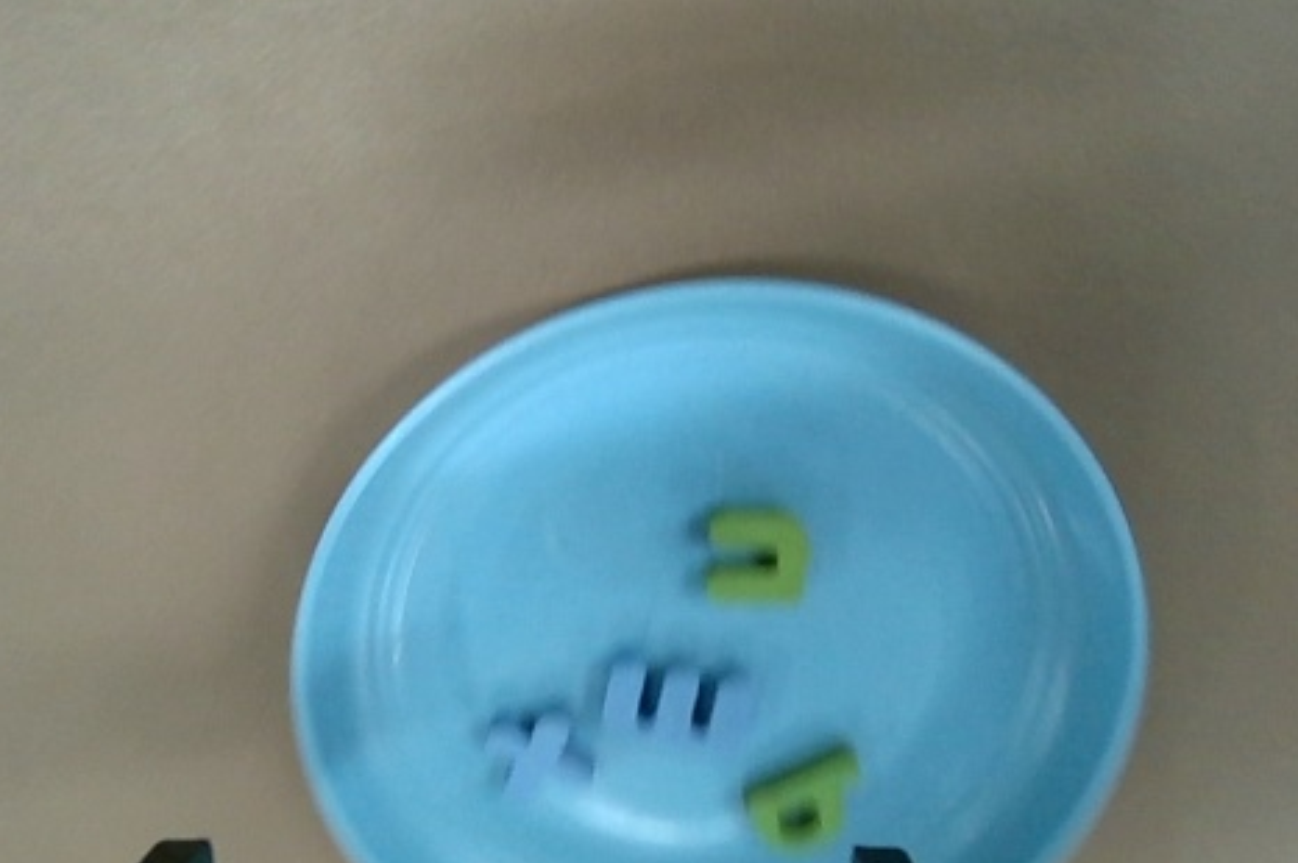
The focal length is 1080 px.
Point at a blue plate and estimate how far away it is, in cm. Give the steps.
Location: (513, 555)
Edges: (331, 827), (1100, 472)
Apparent size = √((1100 − 331)² + (827 − 472)²) = 847 px
Real size ≈ 19.7 cm
Distance = focal length × real size ÷ apparent size = 1080 × 19.7 ÷ 847 = 25.1 cm
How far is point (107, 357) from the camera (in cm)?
24.9
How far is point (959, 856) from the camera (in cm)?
28.6
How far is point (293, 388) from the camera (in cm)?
25.3
